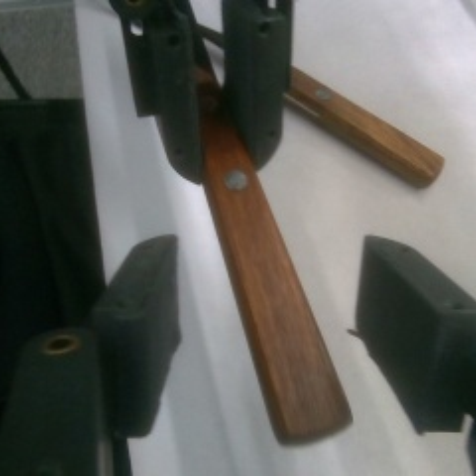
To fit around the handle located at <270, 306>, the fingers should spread 1.5 cm.
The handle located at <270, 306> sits 10.0 cm from the camera.
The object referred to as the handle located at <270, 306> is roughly 9.0 cm long.
